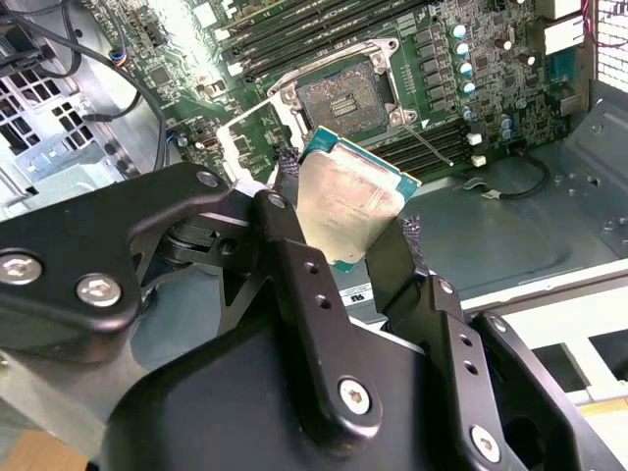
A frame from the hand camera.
Q: Find out if the point at 285,247 is farther than 4.2 cm from the camera
[A] Yes [B] No
A: [A]
Q: Which has the larger depth value, the point at 333,336 or the point at 491,323?
[A] the point at 491,323 [B] the point at 333,336
A: [A]
Q: Need to know the nearer one: the point at 469,206 or the point at 82,226.
[A] the point at 82,226 [B] the point at 469,206
A: [A]
Q: How far is the point at 408,107 from where the picture was taken?
[A] 30 cm [B] 68 cm [C] 45 cm [D] 101 cm
A: [A]
